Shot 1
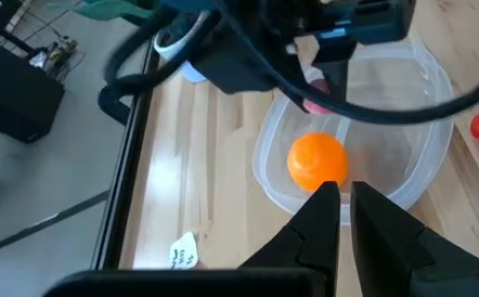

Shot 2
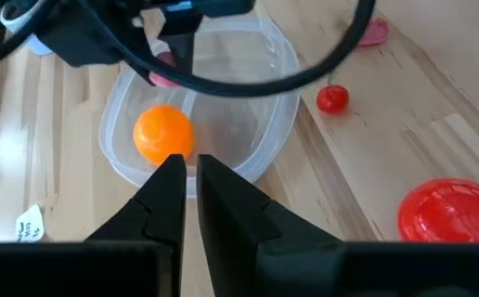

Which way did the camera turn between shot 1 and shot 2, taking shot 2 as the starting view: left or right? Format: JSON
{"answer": "left"}

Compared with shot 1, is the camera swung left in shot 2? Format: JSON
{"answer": "no"}

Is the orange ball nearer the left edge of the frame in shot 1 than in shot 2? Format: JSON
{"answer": "no"}

